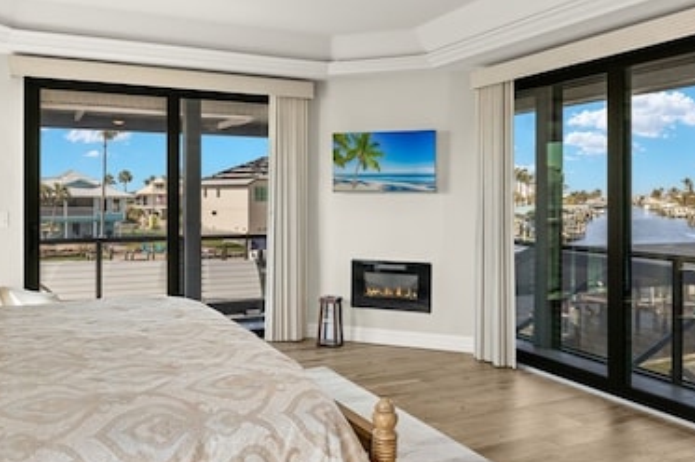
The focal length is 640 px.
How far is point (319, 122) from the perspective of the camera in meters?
6.03

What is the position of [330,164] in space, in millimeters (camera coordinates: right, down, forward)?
(-166, -633, 6021)

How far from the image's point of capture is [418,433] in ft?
12.1

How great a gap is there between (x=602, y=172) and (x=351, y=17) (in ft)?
7.34

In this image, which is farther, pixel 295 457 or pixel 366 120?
pixel 366 120

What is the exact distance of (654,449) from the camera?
3.59m

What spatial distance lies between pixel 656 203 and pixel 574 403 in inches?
55.3

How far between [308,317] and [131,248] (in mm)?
1759

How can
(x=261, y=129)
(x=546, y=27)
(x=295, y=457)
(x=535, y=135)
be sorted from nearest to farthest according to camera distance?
(x=295, y=457) < (x=546, y=27) < (x=535, y=135) < (x=261, y=129)

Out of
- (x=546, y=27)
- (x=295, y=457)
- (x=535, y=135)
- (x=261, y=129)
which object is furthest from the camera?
(x=261, y=129)

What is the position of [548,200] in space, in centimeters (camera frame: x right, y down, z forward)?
(155, -25, 504)

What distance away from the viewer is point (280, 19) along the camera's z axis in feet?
16.6

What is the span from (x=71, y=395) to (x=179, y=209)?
3980mm

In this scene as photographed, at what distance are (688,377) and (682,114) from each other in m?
1.61

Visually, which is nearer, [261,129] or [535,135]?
[535,135]

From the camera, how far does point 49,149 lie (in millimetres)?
5073

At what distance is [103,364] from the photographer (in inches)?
82.2

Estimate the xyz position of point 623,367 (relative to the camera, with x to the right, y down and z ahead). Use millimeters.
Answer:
(1819, 900, 4413)

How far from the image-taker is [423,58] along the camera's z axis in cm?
542

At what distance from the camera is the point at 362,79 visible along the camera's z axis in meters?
5.90

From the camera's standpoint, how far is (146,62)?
5102 mm

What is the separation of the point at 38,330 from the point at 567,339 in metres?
3.77

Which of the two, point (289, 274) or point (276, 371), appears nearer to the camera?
point (276, 371)
